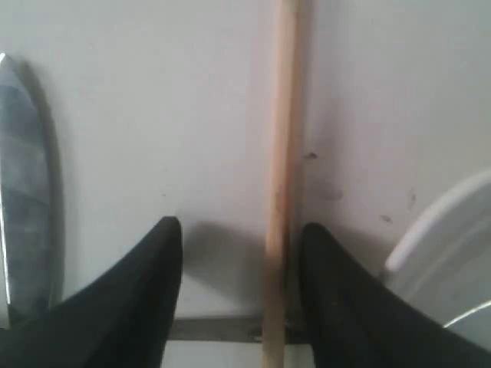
**Question:** i need the depth for the wooden chopstick located at column 281, row 153
**Answer:** It's roughly 5 inches from the lens.

**Question:** Check: the large white plate located at column 449, row 226 lies to the left of the end effector? Yes or no?
**Answer:** No.

**Question:** Does the extended centerline of the gripper come within 1 inch of the steel knife located at column 24, row 192? Yes or no?
**Answer:** No.

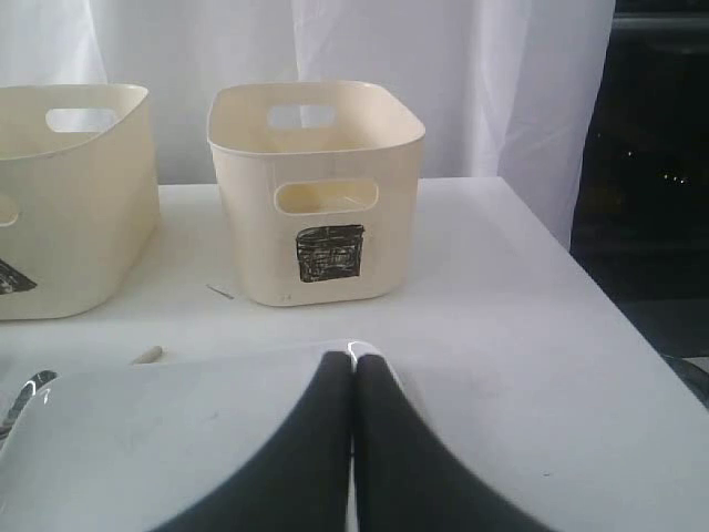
**Question:** i need the depth for the large white plate located at column 143, row 442
**Answer:** It's roughly 13 inches from the lens.

**Question:** Check: the large white plate located at column 143, row 442 lies to the left of the end effector? Yes or no?
**Answer:** Yes.

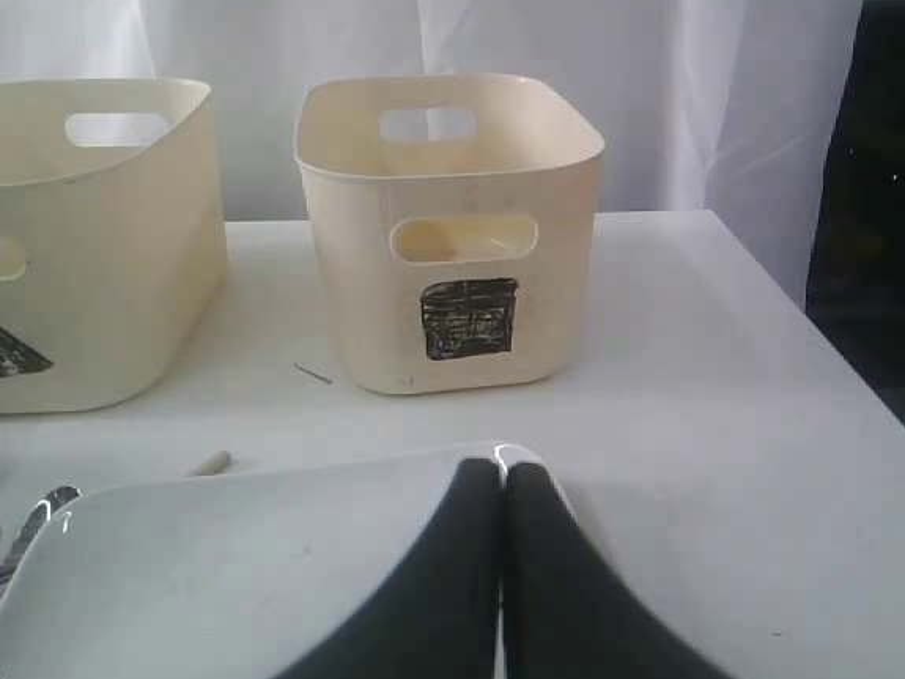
**Question:** i need the depth for the large white plate located at column 236, row 589
**Answer:** It's roughly 13 inches from the lens.

**Question:** Check: the large white plate located at column 236, row 589 lies to the left of the end effector? Yes or no?
**Answer:** Yes.

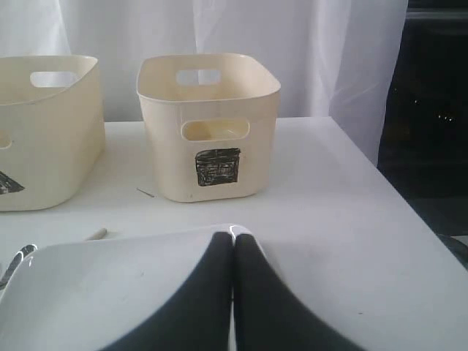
**Question:** i need the depth for the white plate located at column 94, row 293
**Answer:** It's roughly 13 inches from the lens.

**Question:** Check: the white plate located at column 94, row 293 lies to the left of the end effector? Yes or no?
**Answer:** Yes.

